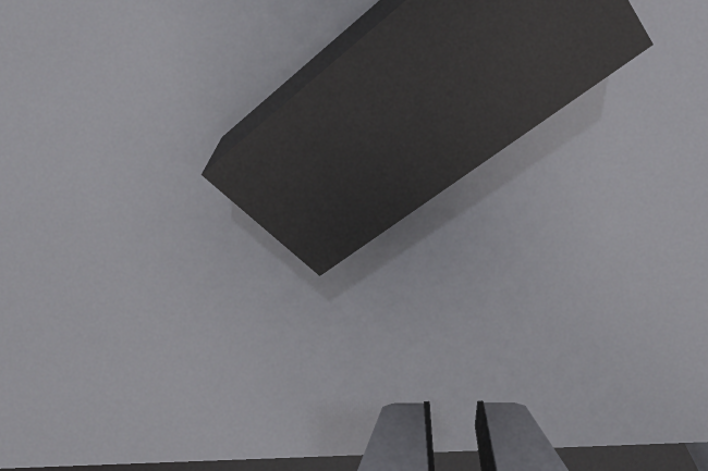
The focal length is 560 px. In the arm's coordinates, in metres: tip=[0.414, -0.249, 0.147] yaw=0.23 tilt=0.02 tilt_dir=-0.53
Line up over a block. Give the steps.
Block: pixel (424, 93)
Going straight down, the gripper lands at: (416, 137)
Error right in the image ≈ 0.003 m
Error up in the image ≈ 0.016 m
Image right, in the arm's axes = (cos(yaw), sin(yaw)) = (cos(0.23), sin(0.23)) = (0.974, 0.228)
Image up, in the arm's axes = (-sin(yaw), cos(yaw)) = (-0.228, 0.974)
Move = error right × image right + error up × image up = 0.003 × (0.974, 0.228) + 0.016 × (-0.228, 0.974) = (-0.001, 0.016) m
New position = tip + move = (0.414, -0.249) + (-0.001, 0.016) = (0.413, -0.233) m
Length of the move = √((-0.001)² + 0.016²) = 0.016 m
Lined up already (within 0.02 m)? 0.016 < 0.02, so yes
